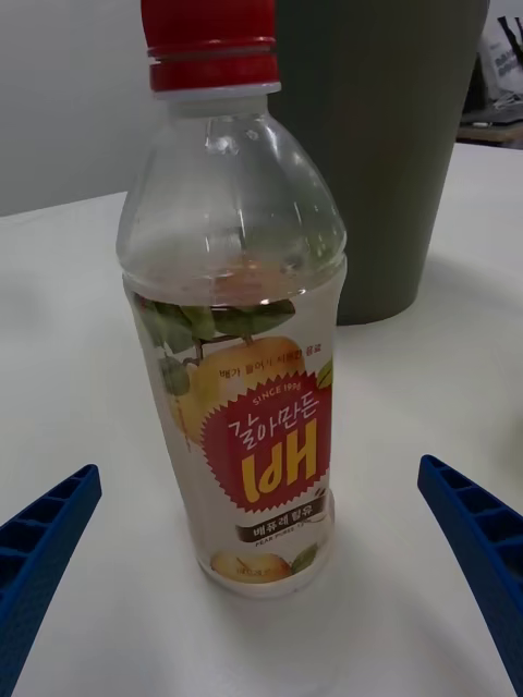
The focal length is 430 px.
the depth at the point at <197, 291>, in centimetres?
Along the camera's viewing axis, the point at <197, 291> is 10.5 cm out.
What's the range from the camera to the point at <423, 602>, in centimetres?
The distance between the lens and the point at <423, 602> is 17.8 cm.
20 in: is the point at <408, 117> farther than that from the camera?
No
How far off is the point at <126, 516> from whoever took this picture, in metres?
Measured from the camera, the point at <126, 516> is 0.221 m away.
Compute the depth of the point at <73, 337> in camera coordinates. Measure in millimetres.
The camera sees the point at <73, 337> at a depth of 385 mm.
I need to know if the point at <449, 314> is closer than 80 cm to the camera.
Yes
